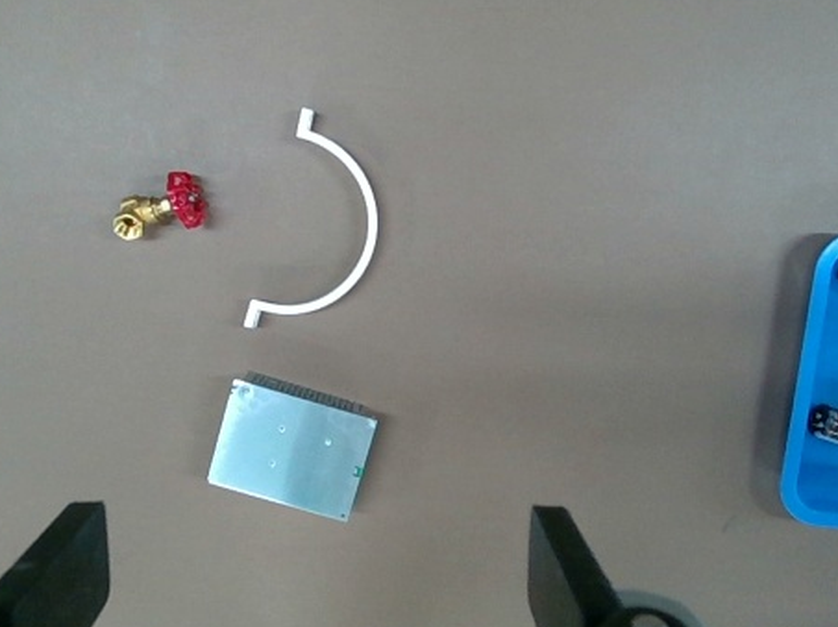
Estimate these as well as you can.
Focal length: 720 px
(1) left or right: which way does the red-handled brass valve go to reach the white curved bracket?
Solution: Right.
(2) Against the grey metal box seen at (x=295, y=448), is the red-handled brass valve positioned right or left in this shot?
Solution: Left.
(3) if the fingers only open to 9cm, is the grey metal box seen at (x=295, y=448) narrow enough for them? (Y/N)
Solution: N.
(4) Up or down: where is the grey metal box seen at (x=295, y=448) in the image relative to the red-handled brass valve?
Solution: Down.
(5) To get the white curved bracket to the grey metal box seen at (x=295, y=448), which way does it have to go in the frame: down or up?
Solution: Down.
